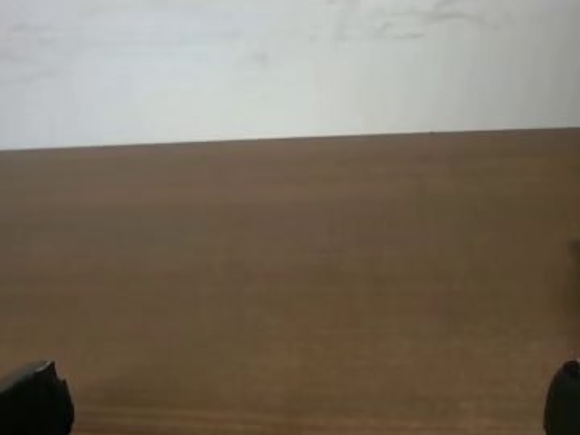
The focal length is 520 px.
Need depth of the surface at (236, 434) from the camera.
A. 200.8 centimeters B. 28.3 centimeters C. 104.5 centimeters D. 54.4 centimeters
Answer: B
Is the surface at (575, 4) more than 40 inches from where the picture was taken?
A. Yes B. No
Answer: B
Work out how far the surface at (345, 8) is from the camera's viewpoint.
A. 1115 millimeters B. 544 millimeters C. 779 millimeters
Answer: B
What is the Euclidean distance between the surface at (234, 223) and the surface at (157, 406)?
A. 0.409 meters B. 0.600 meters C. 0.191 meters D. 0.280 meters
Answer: C
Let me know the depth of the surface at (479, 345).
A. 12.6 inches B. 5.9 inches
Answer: A
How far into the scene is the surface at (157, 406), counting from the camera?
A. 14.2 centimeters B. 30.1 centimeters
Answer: B
